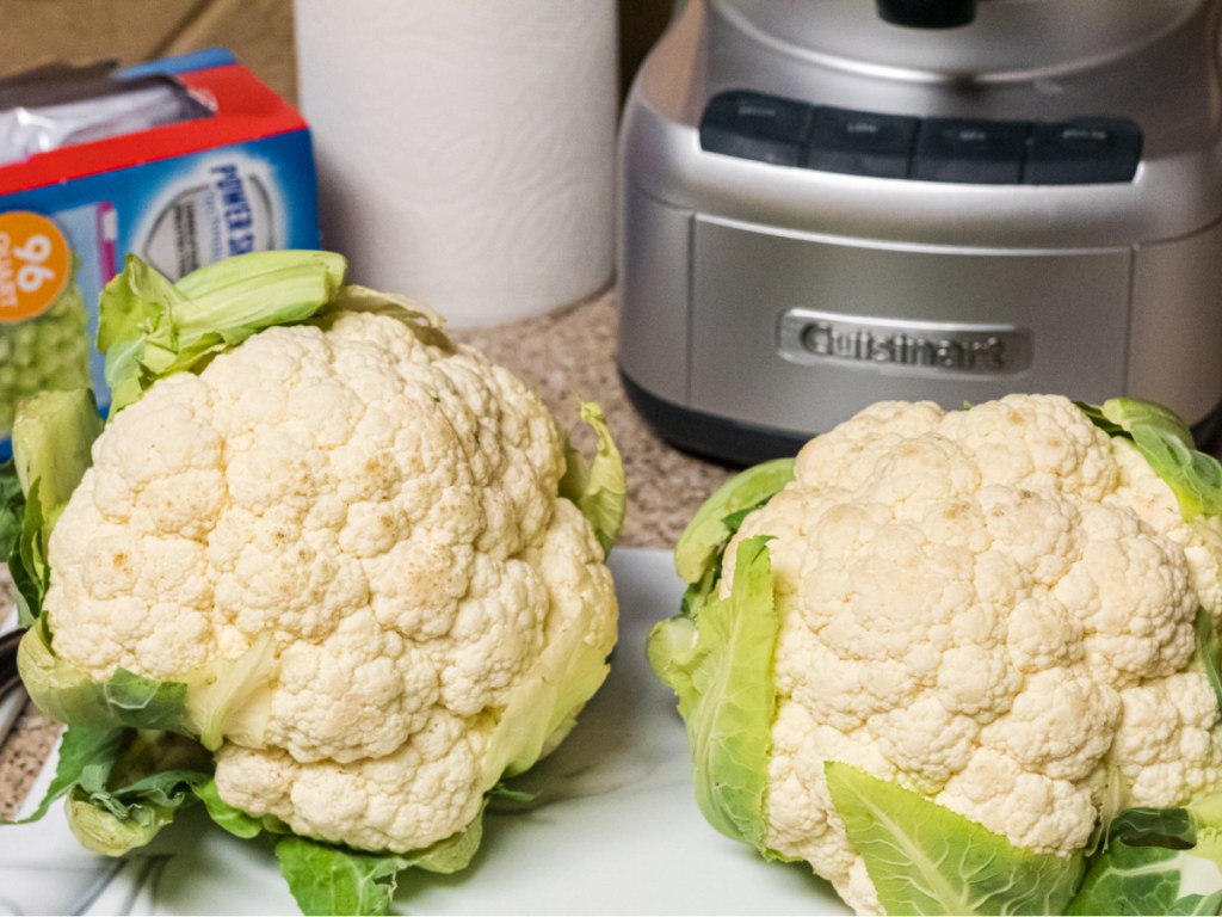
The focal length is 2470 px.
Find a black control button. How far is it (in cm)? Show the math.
Pixel: (1084, 152)
Endpoints: (1026, 159), (1140, 145)
Apparent span = √((1140 − 1026)² + (159 − 145)²) = 115 px
Physical span ≈ 3.8 cm
Depth = focal length × physical span ÷ apparent span = 2470 × 3.8 ÷ 115 = 81.6 cm
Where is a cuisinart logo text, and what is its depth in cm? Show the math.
Pixel: (902, 344)
Endpoints: (779, 334), (1029, 354)
Apparent span = √((1029 − 779)² + (354 − 334)²) = 251 px
Physical span ≈ 8.5 cm
Depth = focal length × physical span ÷ apparent span = 2470 × 8.5 ÷ 251 = 83.6 cm
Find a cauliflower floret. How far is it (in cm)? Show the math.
Pixel: (343, 567)
Endpoints: (103, 436), (581, 700)
Apparent span = √((581 − 103)² + (700 − 436)²) = 546 px
Physical span ≈ 15.3 cm
Depth = focal length × physical span ÷ apparent span = 2470 × 15.3 ÷ 546 = 69.2 cm
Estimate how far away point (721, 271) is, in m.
0.85
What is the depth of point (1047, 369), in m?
0.83
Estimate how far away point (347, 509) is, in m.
0.69
